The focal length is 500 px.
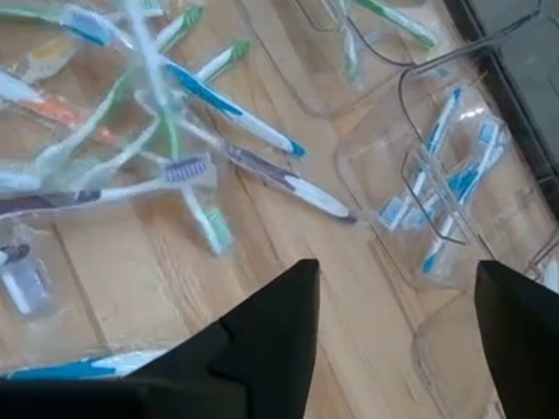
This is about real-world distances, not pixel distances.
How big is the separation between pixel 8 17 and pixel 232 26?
152mm

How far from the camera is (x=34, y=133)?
31.8 centimetres

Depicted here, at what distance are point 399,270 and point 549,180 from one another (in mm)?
233

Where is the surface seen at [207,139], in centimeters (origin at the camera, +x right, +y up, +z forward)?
(-4.9, 4.9, 35.7)

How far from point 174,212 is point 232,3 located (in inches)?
7.37

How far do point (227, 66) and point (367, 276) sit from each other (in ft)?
0.645

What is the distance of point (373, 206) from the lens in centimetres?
40.9

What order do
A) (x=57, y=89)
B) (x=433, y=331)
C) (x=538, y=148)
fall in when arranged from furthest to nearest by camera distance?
(x=538, y=148), (x=433, y=331), (x=57, y=89)

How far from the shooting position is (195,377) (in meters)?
0.061

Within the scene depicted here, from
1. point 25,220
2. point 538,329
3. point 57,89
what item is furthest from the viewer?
point 57,89

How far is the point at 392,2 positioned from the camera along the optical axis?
496mm

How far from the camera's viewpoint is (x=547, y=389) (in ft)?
0.231

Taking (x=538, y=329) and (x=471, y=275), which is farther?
(x=471, y=275)

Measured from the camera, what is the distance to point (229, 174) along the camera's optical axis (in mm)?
364

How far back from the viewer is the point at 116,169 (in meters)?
0.327

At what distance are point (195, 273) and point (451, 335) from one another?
0.219 m

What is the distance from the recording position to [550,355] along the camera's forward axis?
0.226 feet

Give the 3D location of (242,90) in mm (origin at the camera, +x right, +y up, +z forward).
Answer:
(-27, 92, 391)

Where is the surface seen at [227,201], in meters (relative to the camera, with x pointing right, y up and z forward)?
(-0.035, 0.006, 0.358)

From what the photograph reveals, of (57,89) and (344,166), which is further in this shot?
(344,166)

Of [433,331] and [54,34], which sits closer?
[54,34]

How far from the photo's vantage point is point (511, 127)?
515 mm

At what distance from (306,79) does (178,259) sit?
188 millimetres
